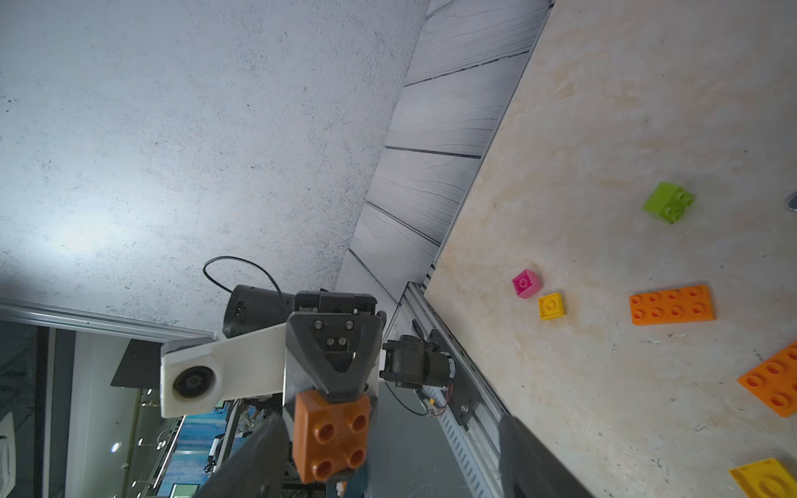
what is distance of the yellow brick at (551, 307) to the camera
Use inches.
16.1 in
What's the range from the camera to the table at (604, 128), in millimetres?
413 mm
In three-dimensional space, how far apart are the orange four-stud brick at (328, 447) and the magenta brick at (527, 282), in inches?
16.0 in
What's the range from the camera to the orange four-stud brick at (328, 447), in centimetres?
12.4 cm
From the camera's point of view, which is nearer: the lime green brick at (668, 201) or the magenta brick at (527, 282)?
The lime green brick
